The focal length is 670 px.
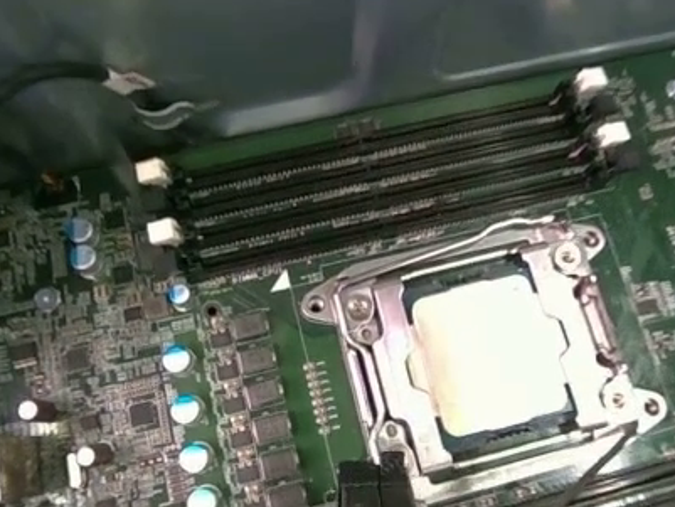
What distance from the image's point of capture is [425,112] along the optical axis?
23.1 cm

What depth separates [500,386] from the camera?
20.1cm

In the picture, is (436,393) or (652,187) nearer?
(436,393)

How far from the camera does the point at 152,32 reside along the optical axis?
17.1 cm

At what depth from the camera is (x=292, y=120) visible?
0.755 feet

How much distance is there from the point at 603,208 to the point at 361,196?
0.083 m

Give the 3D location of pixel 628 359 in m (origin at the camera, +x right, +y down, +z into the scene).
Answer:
(0.093, 0.034, 0.213)

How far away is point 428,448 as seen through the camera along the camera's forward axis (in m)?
0.198

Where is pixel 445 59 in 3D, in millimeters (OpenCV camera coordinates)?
(35, -64, 217)

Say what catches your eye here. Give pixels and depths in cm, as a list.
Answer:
- silver-tan cpu [492, 352]: 20.4 cm
- cpu cover [374, 320]: 20.9 cm

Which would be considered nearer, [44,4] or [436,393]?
[44,4]

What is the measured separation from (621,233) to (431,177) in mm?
67

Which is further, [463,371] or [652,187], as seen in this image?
[652,187]

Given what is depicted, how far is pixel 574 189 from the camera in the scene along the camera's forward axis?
0.224 metres

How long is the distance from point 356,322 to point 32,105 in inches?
4.40

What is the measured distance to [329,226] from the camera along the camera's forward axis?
0.721 ft

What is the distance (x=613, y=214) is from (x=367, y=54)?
0.100 metres

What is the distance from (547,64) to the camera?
0.235m
